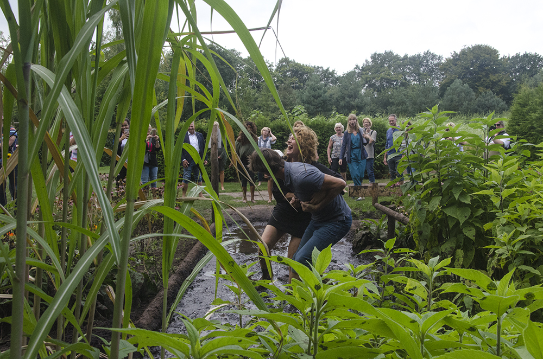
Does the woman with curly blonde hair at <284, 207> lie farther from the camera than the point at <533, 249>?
Yes

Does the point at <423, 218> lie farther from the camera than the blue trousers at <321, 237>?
No

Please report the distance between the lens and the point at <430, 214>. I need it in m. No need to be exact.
3.52 m

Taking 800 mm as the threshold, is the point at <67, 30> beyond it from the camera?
Yes

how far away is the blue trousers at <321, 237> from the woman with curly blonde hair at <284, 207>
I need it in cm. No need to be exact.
68 cm

